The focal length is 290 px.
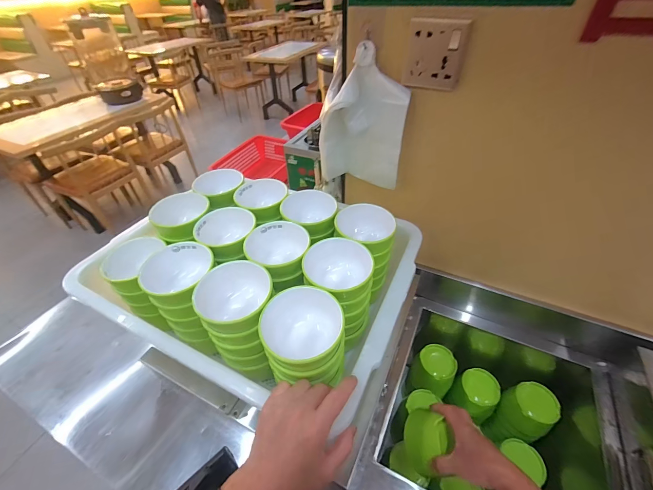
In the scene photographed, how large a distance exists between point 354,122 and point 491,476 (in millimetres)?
597

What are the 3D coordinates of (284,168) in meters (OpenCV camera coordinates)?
(-0.154, -0.282, 1.068)

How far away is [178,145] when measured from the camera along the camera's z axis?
2.360 meters

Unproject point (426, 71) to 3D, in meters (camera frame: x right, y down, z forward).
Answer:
(0.157, -0.273, 0.457)

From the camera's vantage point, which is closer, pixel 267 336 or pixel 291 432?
pixel 291 432

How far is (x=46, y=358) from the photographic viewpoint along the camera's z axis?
67.7cm

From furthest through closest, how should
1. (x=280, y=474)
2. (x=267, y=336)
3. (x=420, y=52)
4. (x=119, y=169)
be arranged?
(x=119, y=169) > (x=420, y=52) > (x=267, y=336) > (x=280, y=474)

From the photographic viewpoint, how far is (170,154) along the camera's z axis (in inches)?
95.54

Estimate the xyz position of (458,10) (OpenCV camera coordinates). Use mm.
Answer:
(183, -324, 403)

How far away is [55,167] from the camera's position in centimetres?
194.4

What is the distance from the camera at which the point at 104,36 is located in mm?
2013

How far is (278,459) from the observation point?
288 mm

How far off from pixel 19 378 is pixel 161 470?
0.414 metres

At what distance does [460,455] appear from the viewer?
443 millimetres

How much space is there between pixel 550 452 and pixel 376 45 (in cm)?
91.6

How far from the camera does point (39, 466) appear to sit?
1.219 m

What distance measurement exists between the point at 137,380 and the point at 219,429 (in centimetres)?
22.2

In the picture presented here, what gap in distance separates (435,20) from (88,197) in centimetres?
230.0

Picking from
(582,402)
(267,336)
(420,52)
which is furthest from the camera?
(582,402)

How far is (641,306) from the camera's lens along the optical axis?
0.549 m

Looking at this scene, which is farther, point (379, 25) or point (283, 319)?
point (379, 25)

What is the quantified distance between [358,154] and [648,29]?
411 mm

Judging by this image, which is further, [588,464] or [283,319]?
[588,464]
